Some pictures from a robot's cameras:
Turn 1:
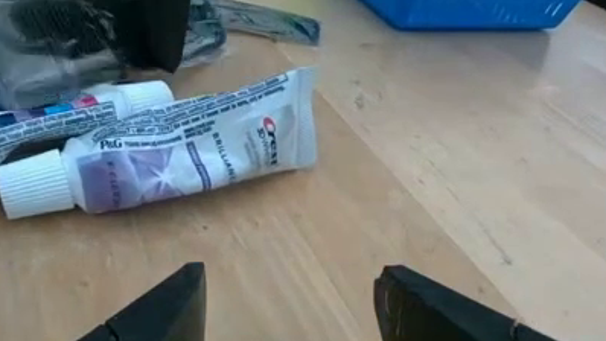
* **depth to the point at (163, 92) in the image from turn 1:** 6.5 in
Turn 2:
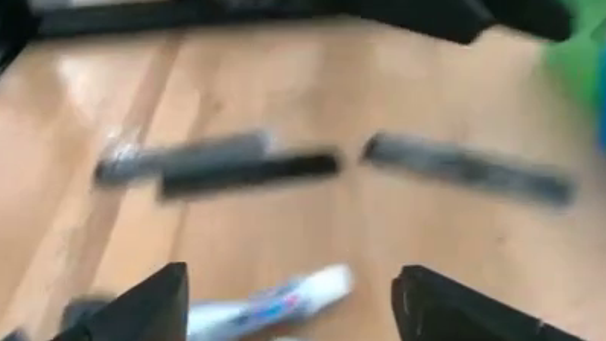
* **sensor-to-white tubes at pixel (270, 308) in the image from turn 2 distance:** 8.9 in
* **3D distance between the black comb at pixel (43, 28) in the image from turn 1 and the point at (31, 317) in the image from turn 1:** 3.8 in
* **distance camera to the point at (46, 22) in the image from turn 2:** 20.4 in
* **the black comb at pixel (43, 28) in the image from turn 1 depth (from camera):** 6.1 in
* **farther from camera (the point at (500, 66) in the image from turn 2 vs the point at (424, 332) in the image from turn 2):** The point at (500, 66) in the image from turn 2
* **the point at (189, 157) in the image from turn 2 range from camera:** 13.8 in
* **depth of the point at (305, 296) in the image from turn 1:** 5.3 in
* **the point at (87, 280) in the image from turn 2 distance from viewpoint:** 10.6 in
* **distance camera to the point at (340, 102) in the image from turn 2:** 15.8 in
